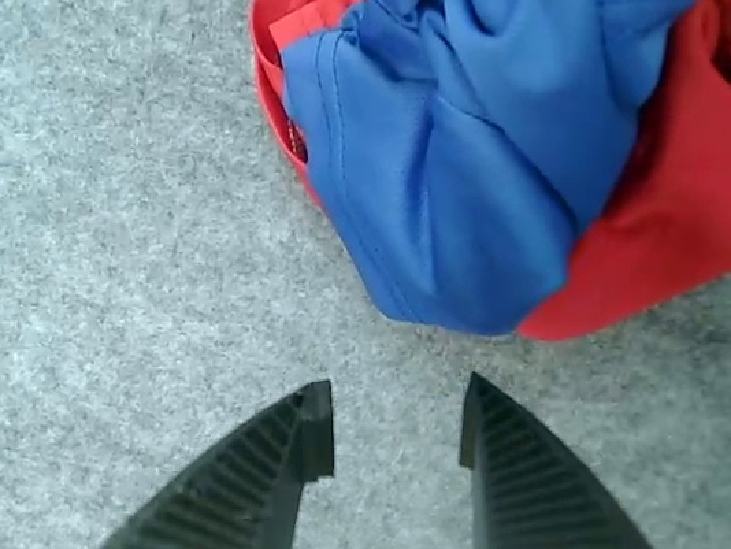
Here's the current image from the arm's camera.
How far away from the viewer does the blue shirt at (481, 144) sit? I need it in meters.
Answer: roughly 0.139 meters
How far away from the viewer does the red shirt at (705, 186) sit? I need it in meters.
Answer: roughly 0.142 meters
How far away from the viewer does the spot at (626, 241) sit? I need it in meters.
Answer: roughly 0.158 meters
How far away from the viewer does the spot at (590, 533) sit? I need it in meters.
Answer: roughly 0.086 meters
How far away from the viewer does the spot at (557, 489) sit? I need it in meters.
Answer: roughly 0.096 meters
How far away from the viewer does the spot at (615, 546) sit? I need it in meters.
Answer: roughly 0.083 meters
